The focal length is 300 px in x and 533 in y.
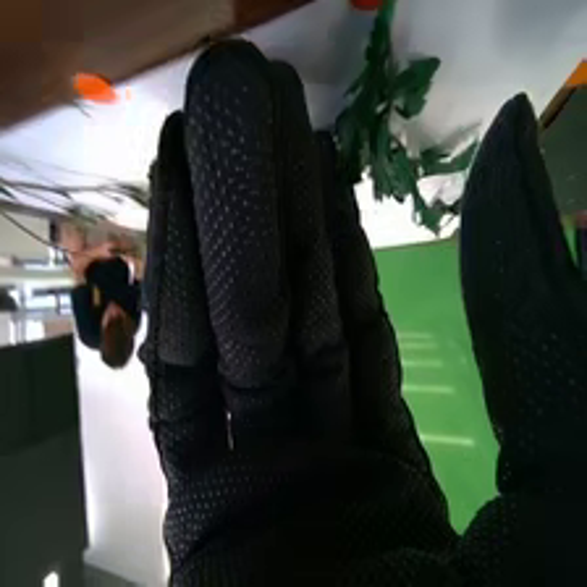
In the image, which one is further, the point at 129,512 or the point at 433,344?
the point at 129,512

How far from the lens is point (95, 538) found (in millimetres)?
3250

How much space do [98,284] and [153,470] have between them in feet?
4.957

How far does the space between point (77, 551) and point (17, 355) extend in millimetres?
350

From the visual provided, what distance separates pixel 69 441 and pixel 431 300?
1302 millimetres

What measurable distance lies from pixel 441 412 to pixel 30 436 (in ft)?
4.521

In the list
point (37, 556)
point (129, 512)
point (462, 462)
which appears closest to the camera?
point (37, 556)

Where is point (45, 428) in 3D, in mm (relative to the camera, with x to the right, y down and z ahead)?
(-658, 202, 771)

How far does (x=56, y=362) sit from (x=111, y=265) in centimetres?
136.3

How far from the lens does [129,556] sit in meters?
3.119

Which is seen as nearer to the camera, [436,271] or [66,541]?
[66,541]

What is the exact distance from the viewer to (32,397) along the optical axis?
2.454ft

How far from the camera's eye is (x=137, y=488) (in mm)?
3075

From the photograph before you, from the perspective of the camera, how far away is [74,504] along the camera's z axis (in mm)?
827

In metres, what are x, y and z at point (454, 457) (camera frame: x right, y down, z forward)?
(0.651, 0.383, 1.212)

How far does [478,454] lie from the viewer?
1171 mm

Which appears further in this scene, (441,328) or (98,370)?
(98,370)

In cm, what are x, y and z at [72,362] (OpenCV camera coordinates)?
(-63.7, 11.4, 83.3)

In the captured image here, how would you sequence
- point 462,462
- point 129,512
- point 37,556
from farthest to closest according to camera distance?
1. point 129,512
2. point 462,462
3. point 37,556

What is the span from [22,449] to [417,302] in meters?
1.332

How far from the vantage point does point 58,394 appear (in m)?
0.800

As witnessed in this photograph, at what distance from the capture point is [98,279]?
195.0 cm

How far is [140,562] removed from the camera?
3.083 m
